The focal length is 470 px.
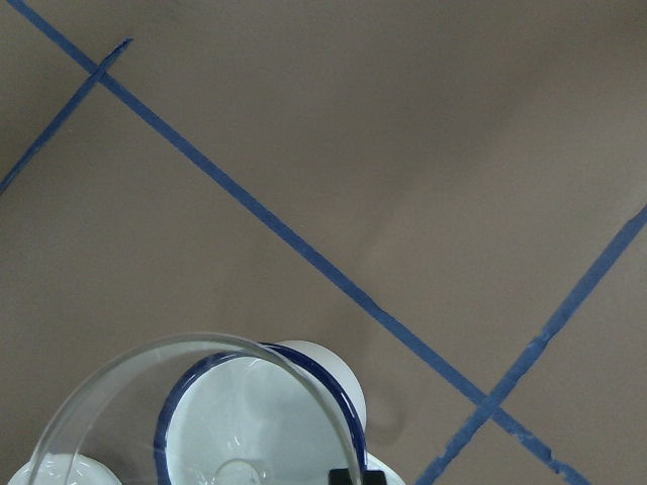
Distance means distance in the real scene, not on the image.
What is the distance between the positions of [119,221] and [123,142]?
65mm

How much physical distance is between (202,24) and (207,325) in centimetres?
24.2

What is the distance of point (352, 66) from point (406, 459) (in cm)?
28.5

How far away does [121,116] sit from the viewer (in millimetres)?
383

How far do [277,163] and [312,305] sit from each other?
11.1cm

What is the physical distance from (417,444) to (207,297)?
181 mm

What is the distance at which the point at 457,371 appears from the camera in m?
0.316

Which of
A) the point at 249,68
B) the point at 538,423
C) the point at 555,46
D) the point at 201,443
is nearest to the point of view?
the point at 201,443

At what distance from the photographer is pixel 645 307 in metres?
0.302

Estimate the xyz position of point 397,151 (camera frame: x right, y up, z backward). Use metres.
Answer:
(0.054, 0.068, -0.342)

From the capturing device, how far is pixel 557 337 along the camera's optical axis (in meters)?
0.308

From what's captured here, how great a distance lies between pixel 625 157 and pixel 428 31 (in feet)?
0.539

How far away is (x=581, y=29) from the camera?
0.332 metres

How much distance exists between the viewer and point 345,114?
1.156 ft

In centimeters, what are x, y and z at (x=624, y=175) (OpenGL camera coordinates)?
(20.2, 4.7, -31.5)

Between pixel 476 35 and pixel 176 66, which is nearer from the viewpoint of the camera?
pixel 476 35

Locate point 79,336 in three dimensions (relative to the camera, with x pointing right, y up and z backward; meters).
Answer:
(-0.191, -0.072, -0.366)

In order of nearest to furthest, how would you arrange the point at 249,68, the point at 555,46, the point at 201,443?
the point at 201,443 → the point at 555,46 → the point at 249,68

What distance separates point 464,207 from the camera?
32.9cm

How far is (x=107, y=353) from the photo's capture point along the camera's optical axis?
36.0 cm

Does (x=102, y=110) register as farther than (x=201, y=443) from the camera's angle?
Yes

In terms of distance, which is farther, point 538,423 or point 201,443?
point 538,423

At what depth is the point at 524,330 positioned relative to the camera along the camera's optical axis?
312 mm
